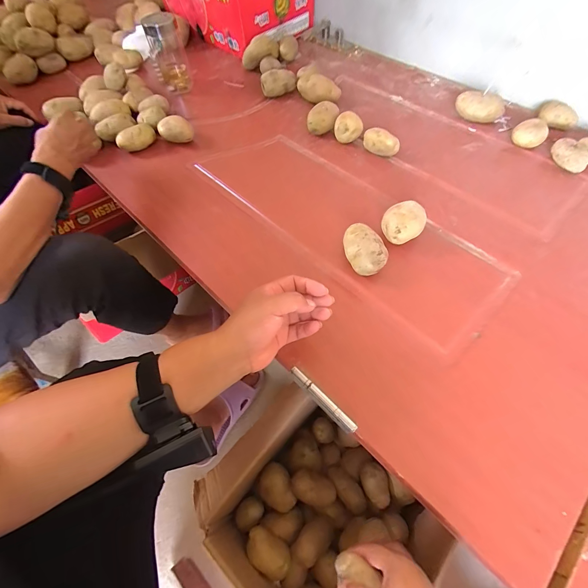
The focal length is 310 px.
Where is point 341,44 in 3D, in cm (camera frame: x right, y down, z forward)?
(13.1, -68.6, 85.1)

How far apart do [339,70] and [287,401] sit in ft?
2.717

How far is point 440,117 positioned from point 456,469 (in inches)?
27.19

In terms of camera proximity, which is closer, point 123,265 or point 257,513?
point 123,265

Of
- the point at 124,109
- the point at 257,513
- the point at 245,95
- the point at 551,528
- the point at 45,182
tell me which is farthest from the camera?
the point at 245,95

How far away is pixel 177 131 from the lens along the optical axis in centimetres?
62.2

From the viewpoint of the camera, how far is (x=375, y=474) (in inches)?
22.45

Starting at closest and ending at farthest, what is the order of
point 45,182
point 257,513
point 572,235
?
point 45,182 → point 572,235 → point 257,513

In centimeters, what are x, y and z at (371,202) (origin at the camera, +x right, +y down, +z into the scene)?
(13.7, -16.2, 54.9)

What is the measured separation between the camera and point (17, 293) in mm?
429

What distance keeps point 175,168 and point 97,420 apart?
0.515 m

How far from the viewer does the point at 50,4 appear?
805 mm

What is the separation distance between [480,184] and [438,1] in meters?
0.480

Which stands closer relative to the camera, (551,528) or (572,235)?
(551,528)

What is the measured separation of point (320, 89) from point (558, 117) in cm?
48.3

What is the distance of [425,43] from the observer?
0.755m

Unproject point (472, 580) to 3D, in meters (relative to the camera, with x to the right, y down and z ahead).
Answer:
(0.340, 0.547, 0.591)

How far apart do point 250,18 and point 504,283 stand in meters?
0.897

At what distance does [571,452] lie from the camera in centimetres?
34.3

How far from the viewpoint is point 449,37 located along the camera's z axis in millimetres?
722

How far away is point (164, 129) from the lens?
0.629 m

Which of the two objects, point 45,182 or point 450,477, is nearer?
point 450,477

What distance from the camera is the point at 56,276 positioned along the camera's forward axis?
0.438 metres
